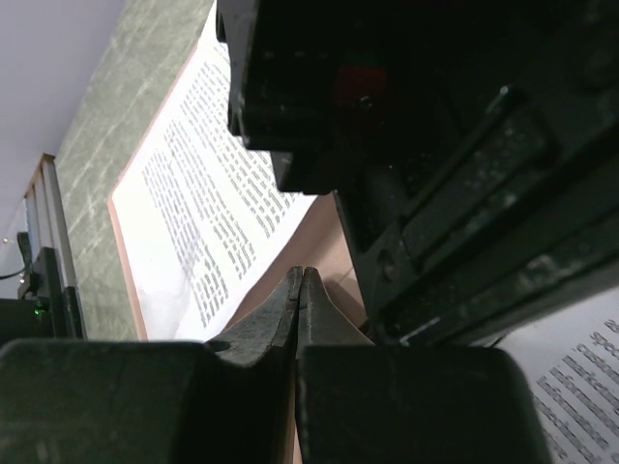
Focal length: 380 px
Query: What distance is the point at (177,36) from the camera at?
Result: About 0.314 m
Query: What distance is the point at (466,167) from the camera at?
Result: About 0.033 m
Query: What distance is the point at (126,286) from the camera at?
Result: About 0.271 m
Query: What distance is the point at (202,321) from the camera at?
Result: About 0.199 m
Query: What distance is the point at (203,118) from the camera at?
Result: About 0.248 m
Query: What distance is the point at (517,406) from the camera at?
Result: About 0.031 m
